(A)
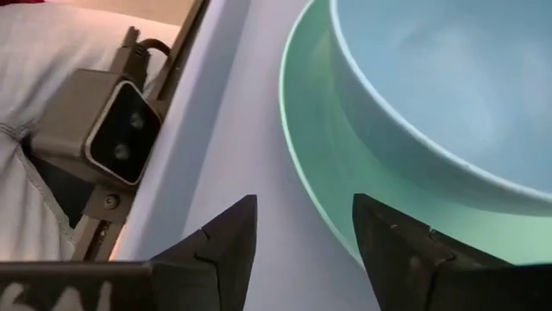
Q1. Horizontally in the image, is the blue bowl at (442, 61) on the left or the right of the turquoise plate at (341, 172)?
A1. Right

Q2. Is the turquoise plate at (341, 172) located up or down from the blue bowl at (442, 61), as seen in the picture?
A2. Down

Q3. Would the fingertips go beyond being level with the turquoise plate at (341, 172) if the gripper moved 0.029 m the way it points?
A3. No

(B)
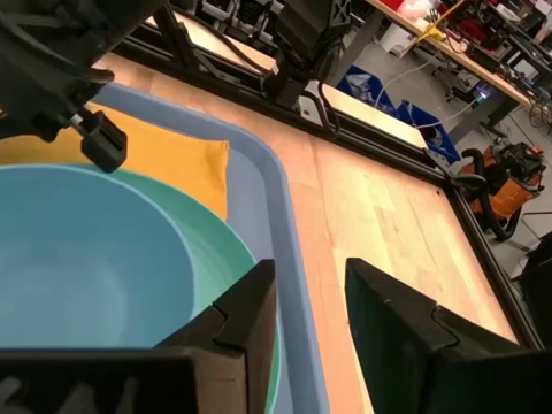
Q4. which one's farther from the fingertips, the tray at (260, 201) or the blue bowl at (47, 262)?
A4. The tray

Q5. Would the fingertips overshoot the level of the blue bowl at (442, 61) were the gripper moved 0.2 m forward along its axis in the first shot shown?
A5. Yes

